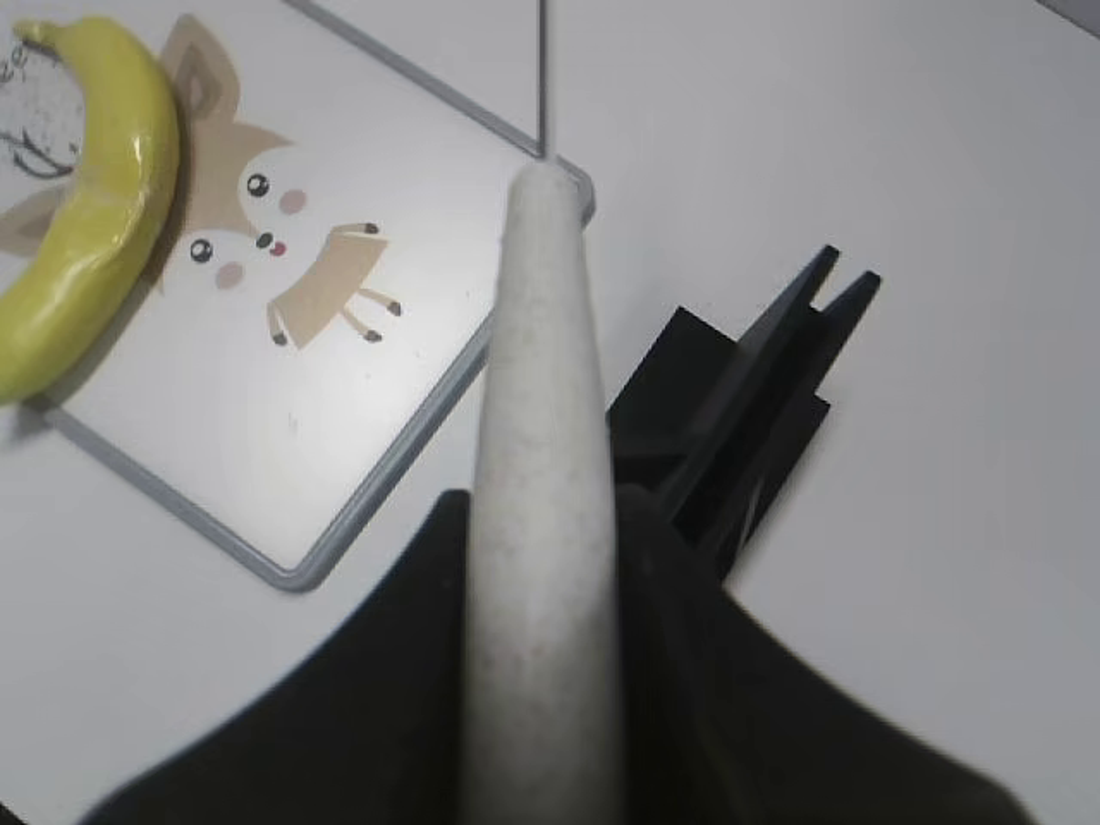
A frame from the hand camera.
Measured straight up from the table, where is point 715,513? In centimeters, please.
12.3 cm
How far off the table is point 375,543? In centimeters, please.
0.0 cm
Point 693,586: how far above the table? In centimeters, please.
26.1 cm
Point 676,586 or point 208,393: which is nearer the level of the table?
point 208,393
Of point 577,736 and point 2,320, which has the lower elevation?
point 2,320
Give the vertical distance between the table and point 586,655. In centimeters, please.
25.7 cm
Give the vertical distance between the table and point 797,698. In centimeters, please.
28.1 cm
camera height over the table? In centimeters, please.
35.3 cm
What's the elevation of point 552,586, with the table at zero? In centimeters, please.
25.6 cm
